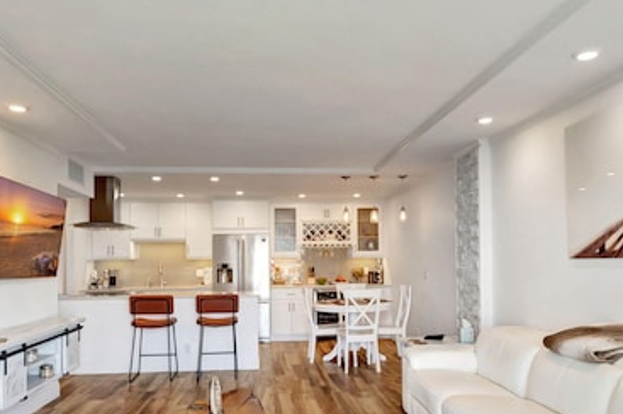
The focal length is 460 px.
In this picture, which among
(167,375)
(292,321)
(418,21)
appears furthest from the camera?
(292,321)

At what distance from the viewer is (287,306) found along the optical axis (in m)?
8.06

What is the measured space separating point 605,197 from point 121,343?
5.21 meters

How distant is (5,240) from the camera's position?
3.55 meters

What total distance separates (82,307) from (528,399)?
16.2ft

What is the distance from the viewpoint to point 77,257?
7.06m

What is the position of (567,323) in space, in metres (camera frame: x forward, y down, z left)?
(3.29, 0.86, -1.86)

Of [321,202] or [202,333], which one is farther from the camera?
[321,202]

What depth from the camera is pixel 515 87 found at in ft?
10.6

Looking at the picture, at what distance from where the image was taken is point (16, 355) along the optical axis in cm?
320

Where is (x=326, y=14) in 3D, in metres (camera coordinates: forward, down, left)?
(2.36, -0.91, -0.07)

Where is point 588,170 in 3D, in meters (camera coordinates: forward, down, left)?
(3.17, -0.22, -1.85)

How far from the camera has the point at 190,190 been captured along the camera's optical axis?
7312mm

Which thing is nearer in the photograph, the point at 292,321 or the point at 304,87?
the point at 304,87

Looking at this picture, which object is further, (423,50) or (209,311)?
(209,311)

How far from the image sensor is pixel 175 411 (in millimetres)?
4038

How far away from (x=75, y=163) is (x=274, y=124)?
2.61 m

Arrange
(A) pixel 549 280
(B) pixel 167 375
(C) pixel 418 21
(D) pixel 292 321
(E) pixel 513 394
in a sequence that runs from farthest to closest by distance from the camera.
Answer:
(D) pixel 292 321, (B) pixel 167 375, (A) pixel 549 280, (E) pixel 513 394, (C) pixel 418 21

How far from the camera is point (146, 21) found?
93.7 inches

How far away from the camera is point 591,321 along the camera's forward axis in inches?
121

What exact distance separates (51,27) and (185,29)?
0.67 metres

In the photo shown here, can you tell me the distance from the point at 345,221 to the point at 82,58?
6417 millimetres

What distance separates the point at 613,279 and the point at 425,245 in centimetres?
366
